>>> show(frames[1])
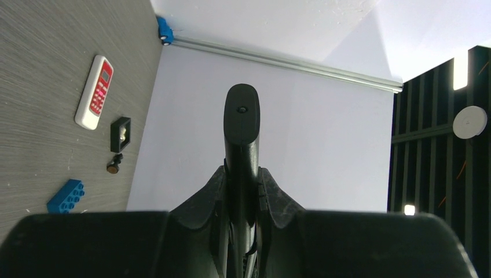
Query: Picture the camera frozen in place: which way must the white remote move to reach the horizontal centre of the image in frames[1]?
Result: right
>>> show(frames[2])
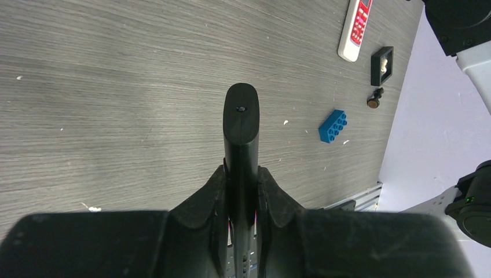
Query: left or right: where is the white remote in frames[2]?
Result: right
